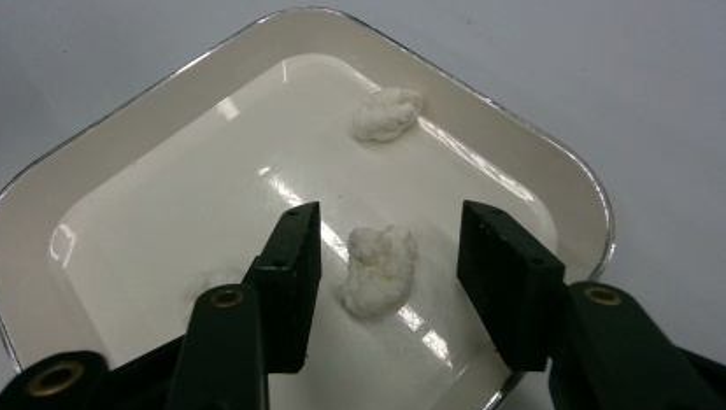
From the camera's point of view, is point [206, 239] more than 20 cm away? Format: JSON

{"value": false}

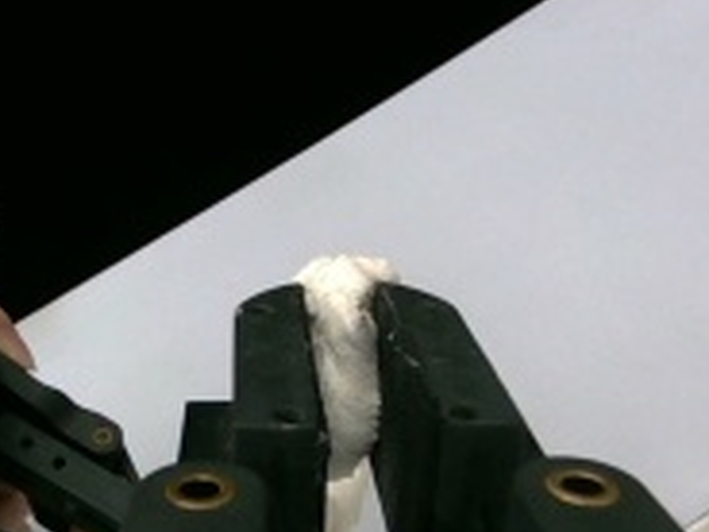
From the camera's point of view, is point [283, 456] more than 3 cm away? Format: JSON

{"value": true}

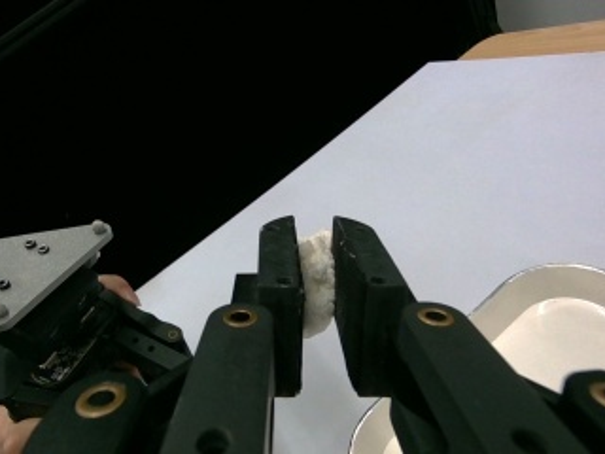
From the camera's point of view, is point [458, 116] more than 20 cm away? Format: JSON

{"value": true}

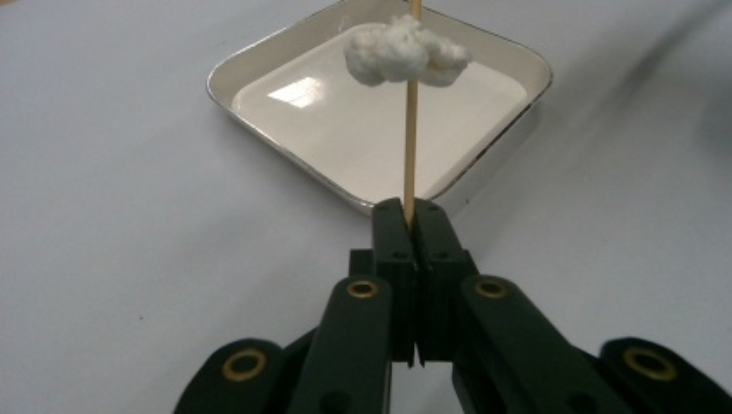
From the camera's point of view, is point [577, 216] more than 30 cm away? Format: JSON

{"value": false}

